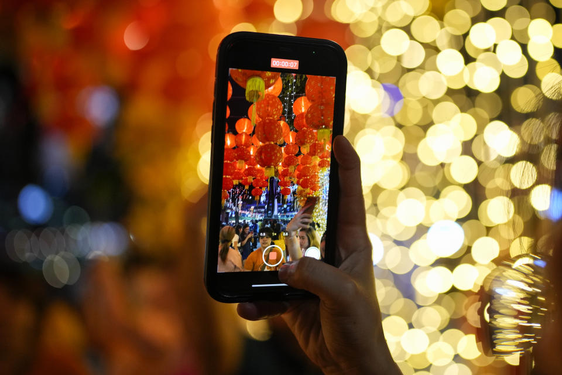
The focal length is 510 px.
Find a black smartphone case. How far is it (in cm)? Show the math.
Location: (309, 64)
Edges: (243, 301), (285, 36)
Apparent size = √((285 − 243)² + (301 − 36)²) = 268 px
True size ≈ 15.1 cm
Depth = focal length × true size / apparent size = 510 × 15.1 / 268 = 28.7 cm
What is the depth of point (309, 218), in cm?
30.2
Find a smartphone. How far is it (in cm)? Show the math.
Location: (270, 156)
Edges: (246, 299), (291, 37)
Apparent size = √((291 − 246)² + (299 − 37)²) = 266 px
True size ≈ 15.2 cm
Depth = focal length × true size / apparent size = 510 × 15.2 / 266 = 29.1 cm
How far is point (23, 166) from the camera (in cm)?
40.9
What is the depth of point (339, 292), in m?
0.275
